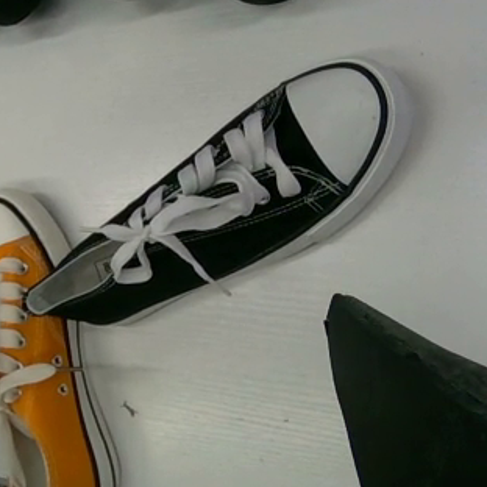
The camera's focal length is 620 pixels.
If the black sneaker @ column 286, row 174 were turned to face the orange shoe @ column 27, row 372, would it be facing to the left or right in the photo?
left
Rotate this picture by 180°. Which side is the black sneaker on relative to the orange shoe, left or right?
left
